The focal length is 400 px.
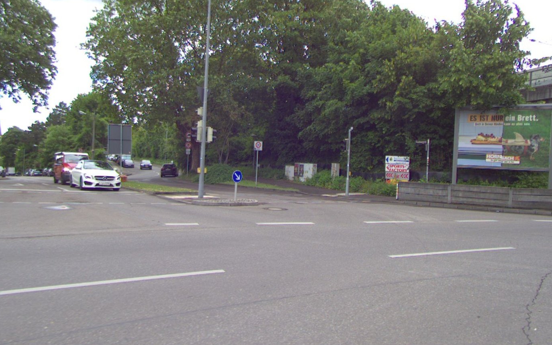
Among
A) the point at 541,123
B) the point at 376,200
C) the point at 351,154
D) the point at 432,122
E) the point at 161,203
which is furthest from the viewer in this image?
the point at 351,154

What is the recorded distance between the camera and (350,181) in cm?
2382

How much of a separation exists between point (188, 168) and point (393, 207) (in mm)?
26574

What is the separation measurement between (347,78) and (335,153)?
7467mm

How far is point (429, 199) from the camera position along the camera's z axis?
17.4m

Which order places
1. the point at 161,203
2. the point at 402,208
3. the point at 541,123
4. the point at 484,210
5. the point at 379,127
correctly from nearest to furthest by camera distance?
the point at 161,203, the point at 402,208, the point at 484,210, the point at 541,123, the point at 379,127

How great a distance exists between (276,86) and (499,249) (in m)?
28.3

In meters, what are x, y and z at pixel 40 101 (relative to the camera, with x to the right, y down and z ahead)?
(-18.76, -5.48, 29.73)

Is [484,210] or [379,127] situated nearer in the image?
[484,210]

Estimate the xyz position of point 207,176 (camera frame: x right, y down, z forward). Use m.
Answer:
(-5.36, 0.32, 30.20)

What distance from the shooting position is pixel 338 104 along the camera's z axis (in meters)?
23.3

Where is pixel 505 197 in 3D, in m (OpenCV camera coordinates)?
(9.04, 0.93, 16.70)

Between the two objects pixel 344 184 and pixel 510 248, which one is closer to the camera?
pixel 510 248

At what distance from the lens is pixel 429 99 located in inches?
806

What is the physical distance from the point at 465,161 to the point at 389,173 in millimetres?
3803

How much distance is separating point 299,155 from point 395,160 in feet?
43.8

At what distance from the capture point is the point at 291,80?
3176cm

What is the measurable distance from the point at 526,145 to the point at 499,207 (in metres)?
4.33

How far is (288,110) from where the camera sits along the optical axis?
1373 inches

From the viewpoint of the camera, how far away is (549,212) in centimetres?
1541

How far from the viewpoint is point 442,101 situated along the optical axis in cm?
1994

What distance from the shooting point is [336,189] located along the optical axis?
22.6 metres

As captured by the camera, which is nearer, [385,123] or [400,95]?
[400,95]
